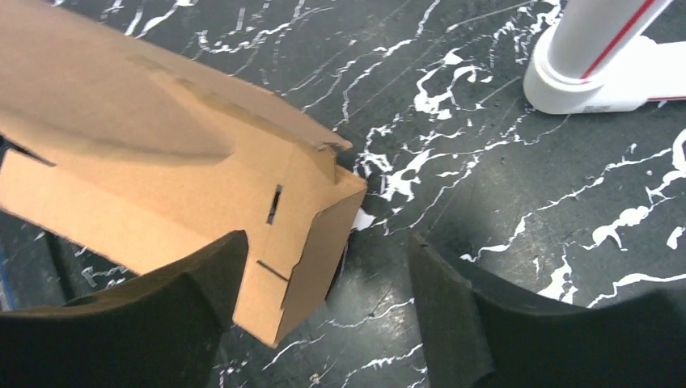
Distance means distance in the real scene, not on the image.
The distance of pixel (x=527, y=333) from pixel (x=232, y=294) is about 10.5 centimetres.
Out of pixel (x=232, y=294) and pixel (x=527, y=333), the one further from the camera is pixel (x=232, y=294).
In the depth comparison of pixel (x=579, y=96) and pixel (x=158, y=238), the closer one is pixel (x=579, y=96).
